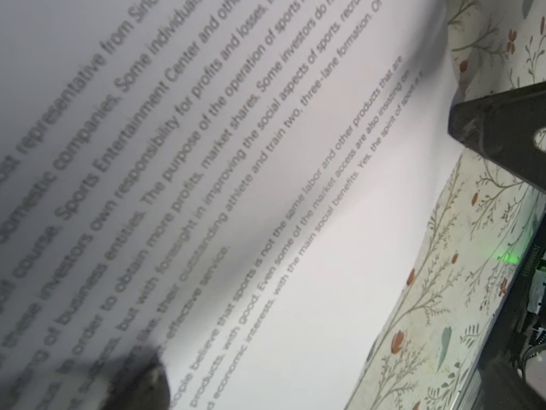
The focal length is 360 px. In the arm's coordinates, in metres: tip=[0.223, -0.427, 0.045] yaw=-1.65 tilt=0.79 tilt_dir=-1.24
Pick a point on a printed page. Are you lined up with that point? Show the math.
Printed page: pixel (134, 82)
Going straight down, the gripper lands at: (258, 334)
Gap right in the picture ≈ -0.032 m
Gap up in the picture ≈ 0.073 m
Picture right, in the arm's axes = (cos(yaw), sin(yaw)) = (cos(-1.65), sin(-1.65)) = (-0.079, -0.997)
Picture up, in the arm's axes = (-sin(yaw), cos(yaw)) = (0.997, -0.079)
Move = gap right × picture right + gap up × picture up = -0.032 × (-0.079, -0.997) + 0.073 × (0.997, -0.079) = (0.075, 0.026) m
New position = tip + move = (0.223, -0.427) + (0.075, 0.026) = (0.298, -0.401) m
Length of the move = √(0.075² + 0.026²) = 0.079 m
Lined up (within 0.02 m)? 0.079 ≥ 0.02, so no
